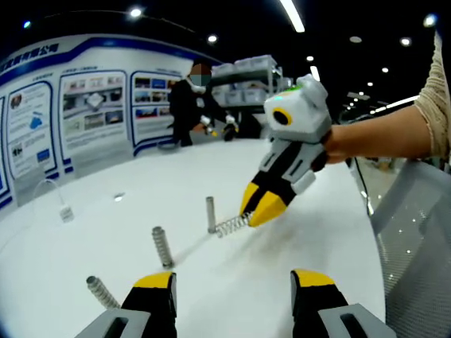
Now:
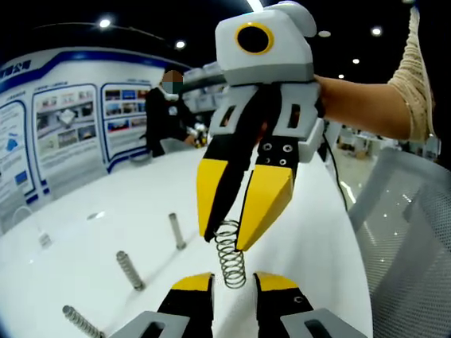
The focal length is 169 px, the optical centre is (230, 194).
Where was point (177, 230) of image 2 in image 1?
[212, 213]
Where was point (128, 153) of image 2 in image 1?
[155, 141]
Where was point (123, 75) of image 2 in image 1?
[154, 64]
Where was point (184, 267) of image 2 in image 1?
[215, 249]
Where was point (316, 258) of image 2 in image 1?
[338, 253]
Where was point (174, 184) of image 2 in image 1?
[204, 173]
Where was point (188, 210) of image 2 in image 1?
[219, 198]
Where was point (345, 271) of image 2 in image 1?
[363, 269]
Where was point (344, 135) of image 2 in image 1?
hidden
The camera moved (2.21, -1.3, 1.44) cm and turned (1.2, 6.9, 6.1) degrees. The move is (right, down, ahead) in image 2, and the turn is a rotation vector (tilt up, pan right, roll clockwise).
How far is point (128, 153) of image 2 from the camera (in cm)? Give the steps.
In image 1: (155, 141)
Lens distortion: too large to triangulate
Depth ~ 205.4 cm
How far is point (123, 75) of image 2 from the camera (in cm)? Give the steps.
In image 1: (154, 64)
Lens distortion: too large to triangulate
Depth ~ 160.8 cm
